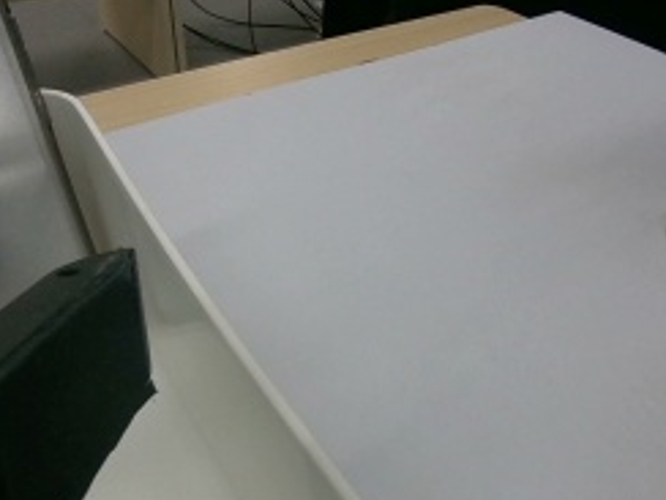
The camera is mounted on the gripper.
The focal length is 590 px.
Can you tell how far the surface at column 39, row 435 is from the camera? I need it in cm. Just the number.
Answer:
6.9
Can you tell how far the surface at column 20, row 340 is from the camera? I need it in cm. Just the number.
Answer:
6.9
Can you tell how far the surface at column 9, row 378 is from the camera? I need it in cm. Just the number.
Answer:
6.4
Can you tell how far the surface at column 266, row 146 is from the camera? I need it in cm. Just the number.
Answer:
40.1
